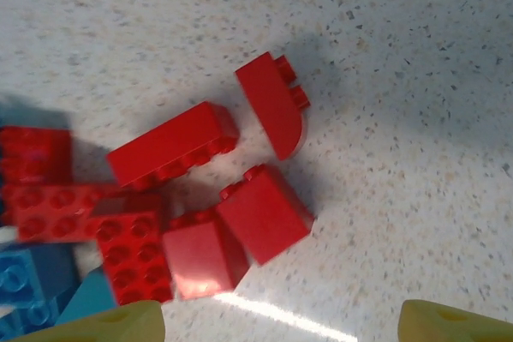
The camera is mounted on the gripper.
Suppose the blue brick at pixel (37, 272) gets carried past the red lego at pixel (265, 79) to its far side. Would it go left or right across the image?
right
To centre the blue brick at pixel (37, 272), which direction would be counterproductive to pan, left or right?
right
